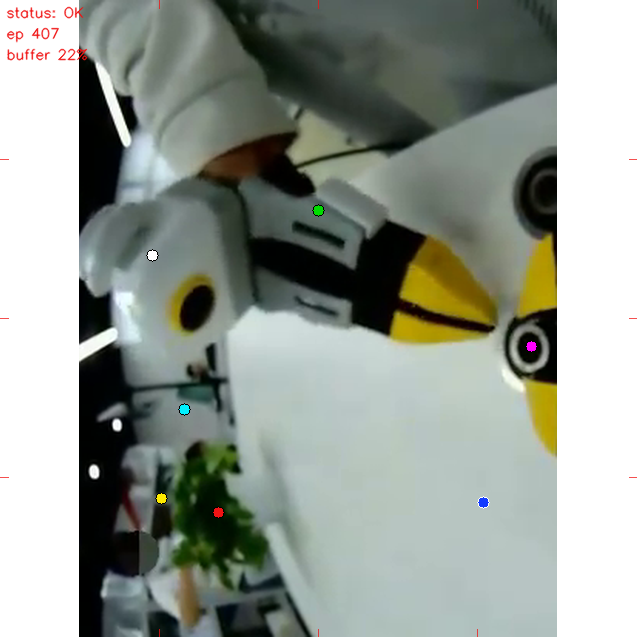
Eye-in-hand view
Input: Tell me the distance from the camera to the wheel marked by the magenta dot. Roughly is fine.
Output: 103 mm.
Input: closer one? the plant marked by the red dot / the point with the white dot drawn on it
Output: The point with the white dot drawn on it.
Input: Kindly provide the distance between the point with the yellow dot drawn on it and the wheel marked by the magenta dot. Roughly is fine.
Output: 3745 mm.
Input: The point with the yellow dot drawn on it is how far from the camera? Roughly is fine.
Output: 2825 mm.
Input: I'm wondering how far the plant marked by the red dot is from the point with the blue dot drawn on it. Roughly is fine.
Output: 647 mm.
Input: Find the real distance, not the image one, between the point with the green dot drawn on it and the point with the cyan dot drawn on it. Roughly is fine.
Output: 5221 mm.
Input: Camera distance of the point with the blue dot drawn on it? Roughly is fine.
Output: 147 mm.
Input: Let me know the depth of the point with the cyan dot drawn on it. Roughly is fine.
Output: 4697 mm.
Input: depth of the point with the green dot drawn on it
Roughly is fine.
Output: 133 mm.
